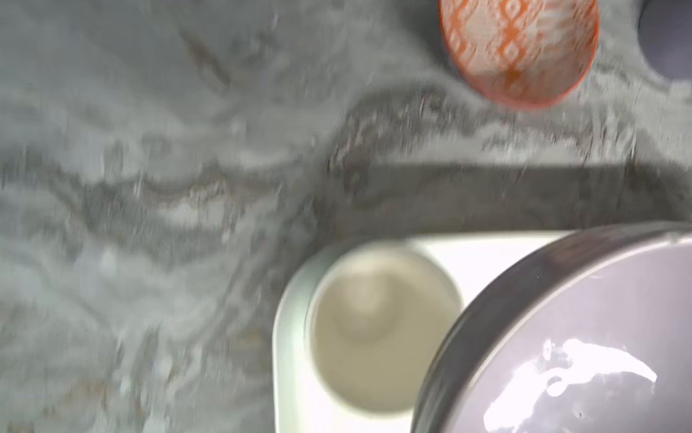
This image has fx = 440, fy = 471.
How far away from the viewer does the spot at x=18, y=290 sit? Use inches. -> 12.2 inches
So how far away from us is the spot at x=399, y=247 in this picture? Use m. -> 0.221 meters
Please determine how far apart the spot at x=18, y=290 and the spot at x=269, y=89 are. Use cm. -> 19.4 centimeters
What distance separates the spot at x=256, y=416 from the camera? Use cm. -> 31.3 centimeters
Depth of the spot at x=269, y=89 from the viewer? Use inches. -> 12.9 inches
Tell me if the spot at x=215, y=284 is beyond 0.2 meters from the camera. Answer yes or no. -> yes
